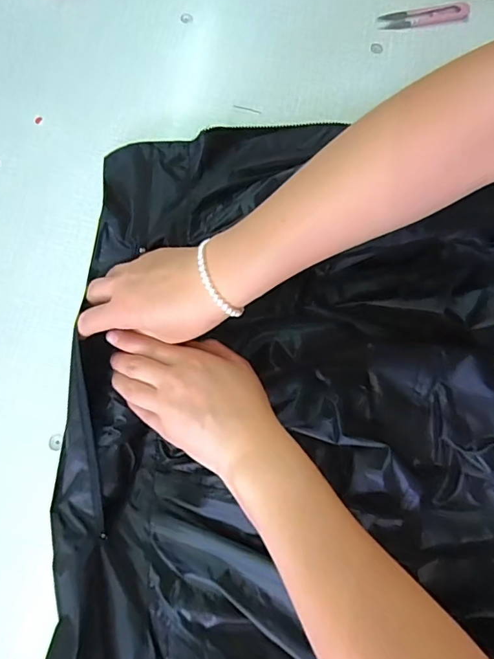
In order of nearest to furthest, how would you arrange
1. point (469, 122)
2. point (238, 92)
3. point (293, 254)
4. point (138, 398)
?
point (469, 122), point (293, 254), point (138, 398), point (238, 92)

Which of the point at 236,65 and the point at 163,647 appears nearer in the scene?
the point at 163,647

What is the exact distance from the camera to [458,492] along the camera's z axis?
0.41 metres

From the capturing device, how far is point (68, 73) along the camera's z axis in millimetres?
481

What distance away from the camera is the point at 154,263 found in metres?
0.33

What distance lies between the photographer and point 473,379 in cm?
41.4

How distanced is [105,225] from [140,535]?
0.859 ft

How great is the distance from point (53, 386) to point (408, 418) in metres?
0.31

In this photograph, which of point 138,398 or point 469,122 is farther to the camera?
point 138,398

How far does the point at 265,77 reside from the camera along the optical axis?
49.8cm

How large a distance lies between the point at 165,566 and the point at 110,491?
0.07 meters

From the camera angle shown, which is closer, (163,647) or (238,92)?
(163,647)

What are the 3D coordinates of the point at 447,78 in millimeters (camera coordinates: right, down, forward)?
(114, -145, 263)

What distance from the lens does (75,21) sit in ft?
1.63

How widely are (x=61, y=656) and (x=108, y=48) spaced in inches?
22.07

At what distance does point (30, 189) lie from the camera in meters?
0.46

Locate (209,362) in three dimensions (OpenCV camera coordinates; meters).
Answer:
(-0.029, 0.023, 0.351)

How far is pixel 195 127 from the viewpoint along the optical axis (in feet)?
1.57

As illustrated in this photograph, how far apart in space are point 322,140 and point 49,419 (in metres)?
0.37

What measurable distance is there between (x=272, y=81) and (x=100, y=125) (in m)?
0.20

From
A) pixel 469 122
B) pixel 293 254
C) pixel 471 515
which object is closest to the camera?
pixel 469 122

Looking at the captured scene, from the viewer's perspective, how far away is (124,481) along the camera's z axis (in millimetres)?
380

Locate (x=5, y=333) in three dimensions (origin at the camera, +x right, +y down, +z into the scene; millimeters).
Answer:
(-226, 3, 423)
